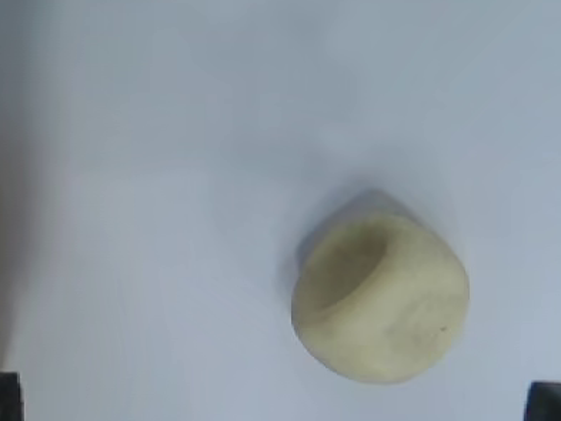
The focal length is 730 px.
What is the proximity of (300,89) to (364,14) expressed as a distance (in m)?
0.04

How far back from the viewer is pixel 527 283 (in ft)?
0.88

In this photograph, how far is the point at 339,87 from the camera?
0.28 metres

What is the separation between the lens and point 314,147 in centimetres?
28.0

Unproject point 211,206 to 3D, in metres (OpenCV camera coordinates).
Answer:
(-0.027, -0.002, 0.287)

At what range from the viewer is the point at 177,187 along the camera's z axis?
11.39 inches

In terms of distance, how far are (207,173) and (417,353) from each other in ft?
0.34

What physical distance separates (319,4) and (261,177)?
6.8 centimetres

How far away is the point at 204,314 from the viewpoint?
288 mm

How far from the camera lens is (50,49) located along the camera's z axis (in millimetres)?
297

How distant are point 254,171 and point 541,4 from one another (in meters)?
0.12

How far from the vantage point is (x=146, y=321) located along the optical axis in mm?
291

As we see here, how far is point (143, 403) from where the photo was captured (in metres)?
0.29

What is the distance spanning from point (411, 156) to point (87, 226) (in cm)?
13.1

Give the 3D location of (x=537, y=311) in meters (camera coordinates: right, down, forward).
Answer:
(0.094, 0.037, 0.269)

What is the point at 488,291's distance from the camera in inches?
10.69

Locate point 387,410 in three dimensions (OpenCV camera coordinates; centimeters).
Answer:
(4.1, 7.6, 27.8)

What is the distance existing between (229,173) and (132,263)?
5.4 cm
